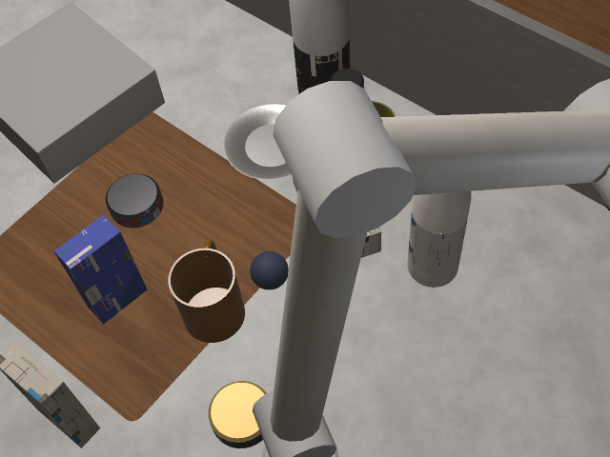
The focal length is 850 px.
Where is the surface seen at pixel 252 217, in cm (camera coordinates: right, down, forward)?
(-8.3, -1.7, 133.5)

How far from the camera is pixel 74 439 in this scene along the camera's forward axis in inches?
44.29

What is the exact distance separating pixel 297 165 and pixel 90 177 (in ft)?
2.909

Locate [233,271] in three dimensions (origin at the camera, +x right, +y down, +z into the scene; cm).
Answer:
(-9.6, 5.9, 115.4)

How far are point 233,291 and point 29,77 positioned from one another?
0.549 m

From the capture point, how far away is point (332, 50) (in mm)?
1294

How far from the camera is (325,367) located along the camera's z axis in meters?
0.813

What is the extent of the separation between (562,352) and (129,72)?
2.643 ft

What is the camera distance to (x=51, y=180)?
1.387 metres

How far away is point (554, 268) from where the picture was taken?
49.39 inches

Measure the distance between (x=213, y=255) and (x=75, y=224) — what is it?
0.289m

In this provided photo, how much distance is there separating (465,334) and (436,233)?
6.89 inches

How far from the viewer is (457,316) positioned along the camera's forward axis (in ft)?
4.014

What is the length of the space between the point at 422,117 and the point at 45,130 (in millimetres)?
887

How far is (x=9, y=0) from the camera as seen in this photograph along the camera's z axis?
5.347 feet

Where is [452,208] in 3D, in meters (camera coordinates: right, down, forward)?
(0.188, -0.025, 1.085)

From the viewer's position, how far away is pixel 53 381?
1026 millimetres

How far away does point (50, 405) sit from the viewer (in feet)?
3.382
